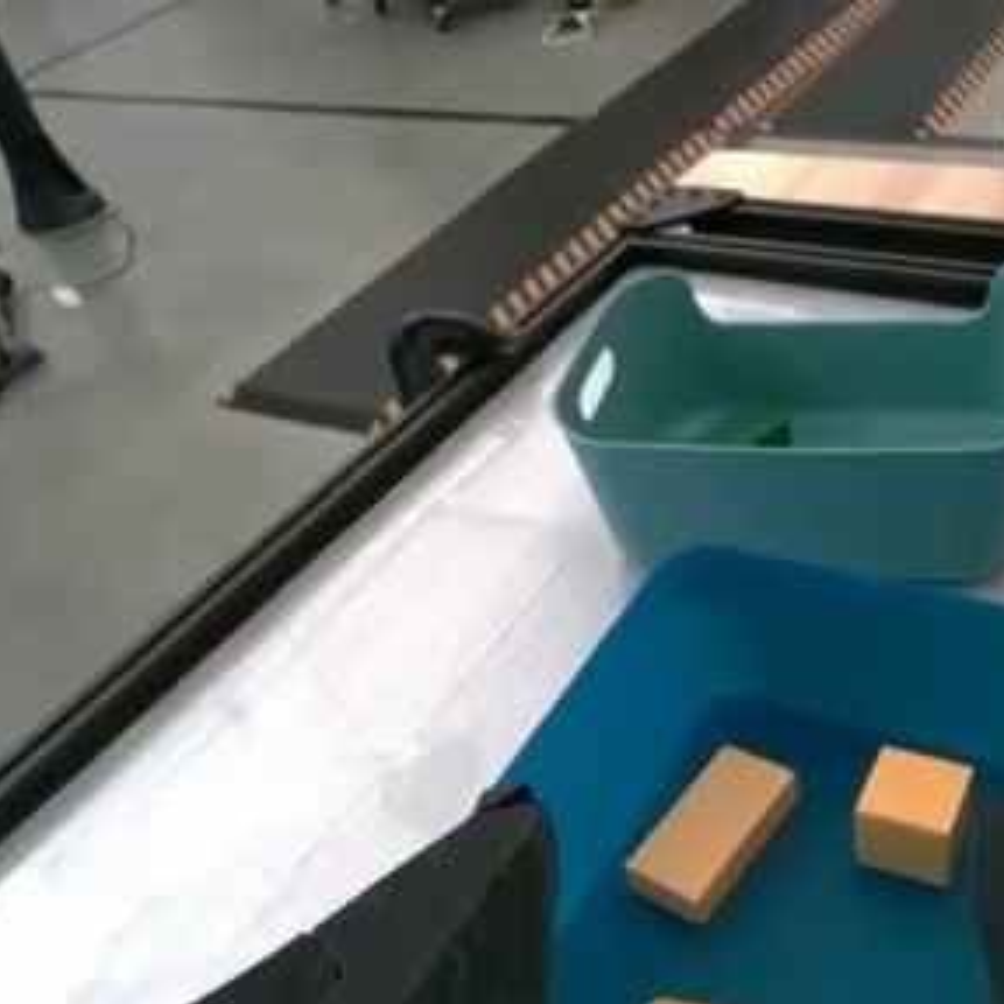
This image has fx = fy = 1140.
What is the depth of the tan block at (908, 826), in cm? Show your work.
Real size ≈ 3.9 cm
Edges: (897, 872), (926, 757)
Size in the image = √((926 − 897)² + (872 − 757)²) = 119 px
Depth = focal length × real size ÷ size in the image = 1140 × 3.9 ÷ 119 = 37.4 cm
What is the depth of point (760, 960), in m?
0.364
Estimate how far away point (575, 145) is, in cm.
316.1
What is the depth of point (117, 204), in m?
3.439
